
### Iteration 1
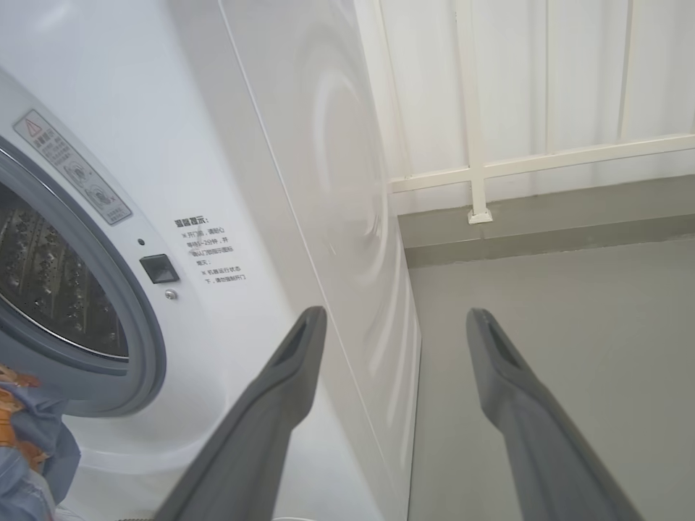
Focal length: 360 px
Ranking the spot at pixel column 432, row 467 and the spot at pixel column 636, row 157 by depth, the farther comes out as the spot at pixel column 636, row 157.
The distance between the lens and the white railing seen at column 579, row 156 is 660 mm.
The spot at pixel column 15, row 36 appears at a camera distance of 149 mm.

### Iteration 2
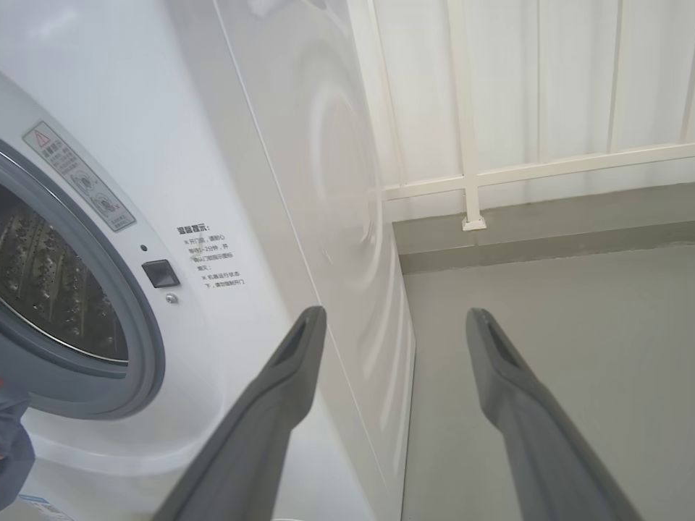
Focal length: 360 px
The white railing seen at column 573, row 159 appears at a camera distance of 675 mm.
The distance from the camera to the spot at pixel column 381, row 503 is 335 mm.
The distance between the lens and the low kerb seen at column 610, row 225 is 660 mm.

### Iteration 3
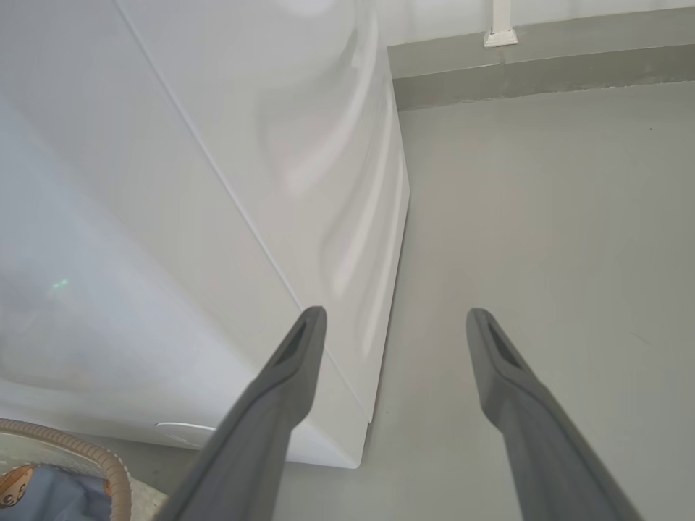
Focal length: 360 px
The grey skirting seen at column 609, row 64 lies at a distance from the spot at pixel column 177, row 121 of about 606 mm.

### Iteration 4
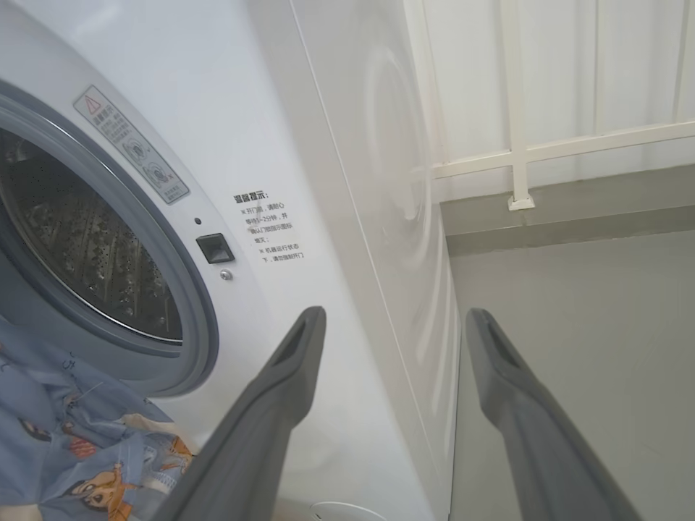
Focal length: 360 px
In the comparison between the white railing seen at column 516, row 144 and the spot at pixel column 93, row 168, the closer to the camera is the spot at pixel column 93, row 168.
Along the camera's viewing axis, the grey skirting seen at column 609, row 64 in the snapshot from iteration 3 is 463 mm out.
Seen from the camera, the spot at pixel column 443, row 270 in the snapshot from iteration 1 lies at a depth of 731 mm.
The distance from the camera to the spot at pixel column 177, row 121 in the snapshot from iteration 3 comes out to 105 mm.
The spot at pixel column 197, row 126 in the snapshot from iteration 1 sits 152 mm from the camera.
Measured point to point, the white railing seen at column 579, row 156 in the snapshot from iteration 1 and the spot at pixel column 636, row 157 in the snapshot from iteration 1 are 151 mm apart.
